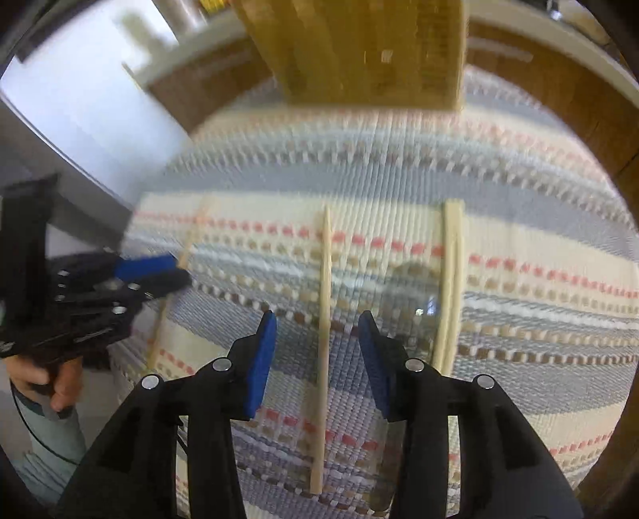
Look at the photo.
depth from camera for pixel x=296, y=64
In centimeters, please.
approximately 17.0 centimeters
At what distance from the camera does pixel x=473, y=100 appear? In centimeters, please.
approximately 16.6 centimeters
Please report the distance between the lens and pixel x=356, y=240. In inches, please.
approximately 6.1 inches
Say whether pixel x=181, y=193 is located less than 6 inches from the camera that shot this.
no
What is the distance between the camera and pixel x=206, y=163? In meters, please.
approximately 0.233 meters
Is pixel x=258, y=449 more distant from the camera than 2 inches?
yes
